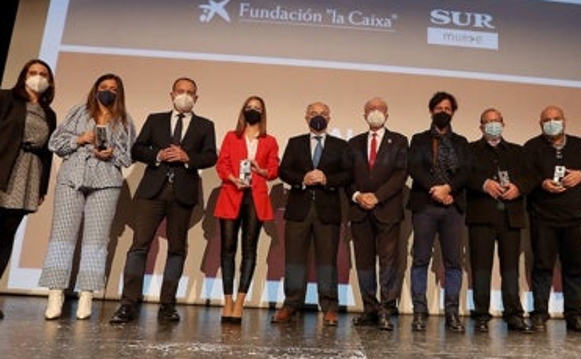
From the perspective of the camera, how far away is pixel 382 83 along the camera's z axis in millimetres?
4424

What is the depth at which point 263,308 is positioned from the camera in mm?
4230

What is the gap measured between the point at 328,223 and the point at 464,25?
234 cm

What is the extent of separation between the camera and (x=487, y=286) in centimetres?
346

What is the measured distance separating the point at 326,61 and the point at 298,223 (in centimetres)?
163

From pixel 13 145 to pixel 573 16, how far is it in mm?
4529

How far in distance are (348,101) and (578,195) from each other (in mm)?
1975

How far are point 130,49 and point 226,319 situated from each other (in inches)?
99.7

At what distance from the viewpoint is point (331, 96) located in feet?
14.6

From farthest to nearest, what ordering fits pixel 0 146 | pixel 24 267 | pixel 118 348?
pixel 24 267
pixel 0 146
pixel 118 348

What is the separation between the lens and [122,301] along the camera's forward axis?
3285mm

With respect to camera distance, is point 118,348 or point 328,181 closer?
point 118,348

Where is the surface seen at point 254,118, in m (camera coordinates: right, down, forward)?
(-0.23, -0.41, 3.60)

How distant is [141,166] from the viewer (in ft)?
15.0

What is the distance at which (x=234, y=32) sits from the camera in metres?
4.61

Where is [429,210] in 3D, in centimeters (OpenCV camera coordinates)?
(92, 21, 334)

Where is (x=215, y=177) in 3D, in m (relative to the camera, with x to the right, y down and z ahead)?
(-0.61, -0.02, 4.51)

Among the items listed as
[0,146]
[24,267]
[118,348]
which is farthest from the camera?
[24,267]

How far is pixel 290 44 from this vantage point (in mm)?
4546

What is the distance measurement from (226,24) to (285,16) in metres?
0.52

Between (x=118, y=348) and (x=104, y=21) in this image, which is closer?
(x=118, y=348)

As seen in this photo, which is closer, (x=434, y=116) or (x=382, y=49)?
(x=434, y=116)

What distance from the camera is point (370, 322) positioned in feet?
11.1
